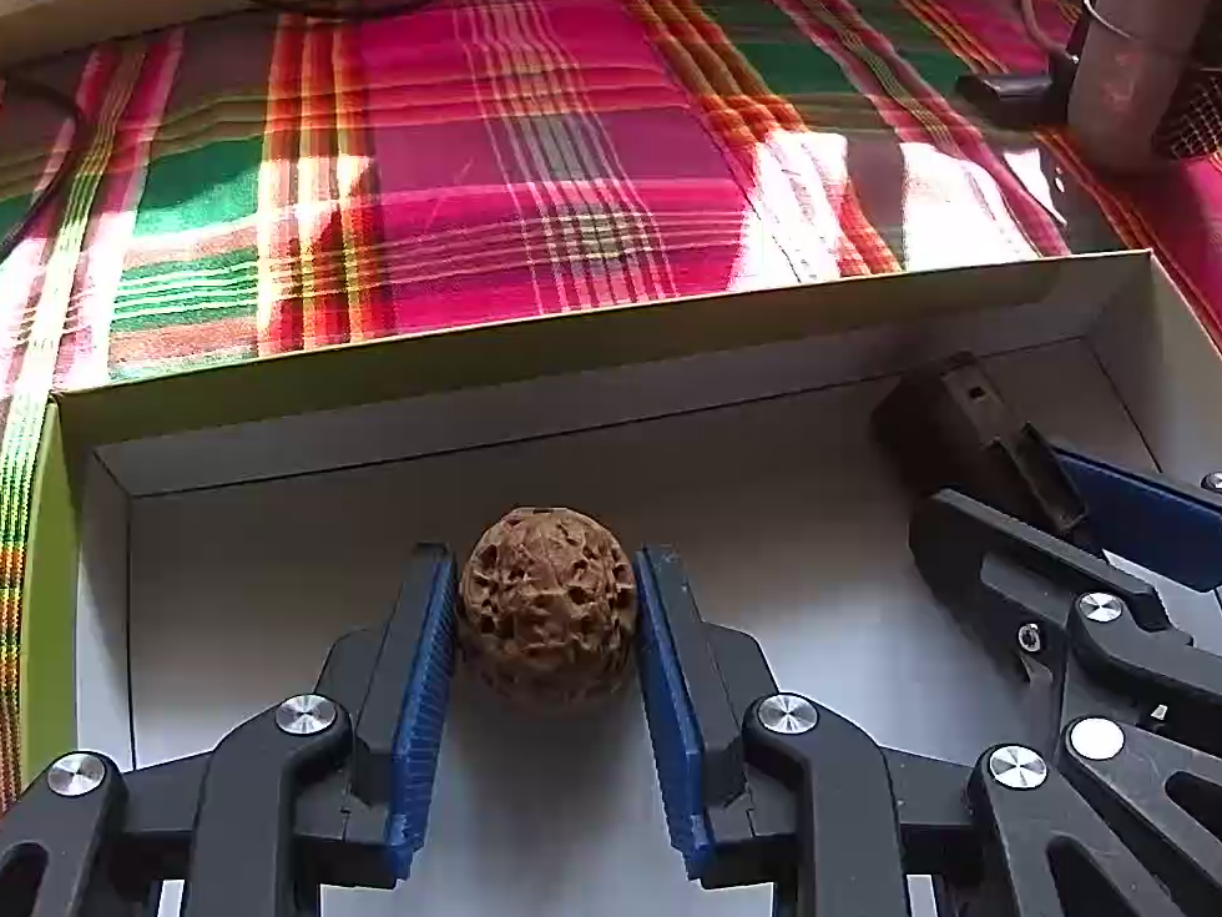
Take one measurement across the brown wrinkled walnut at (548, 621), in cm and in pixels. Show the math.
Actual span: about 2.9 cm
Endpoints: (548, 507), (548, 703)
Span in the image = 703 - 507 = 196 px
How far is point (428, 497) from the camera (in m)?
0.137
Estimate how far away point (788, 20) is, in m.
0.267
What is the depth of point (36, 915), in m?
0.044
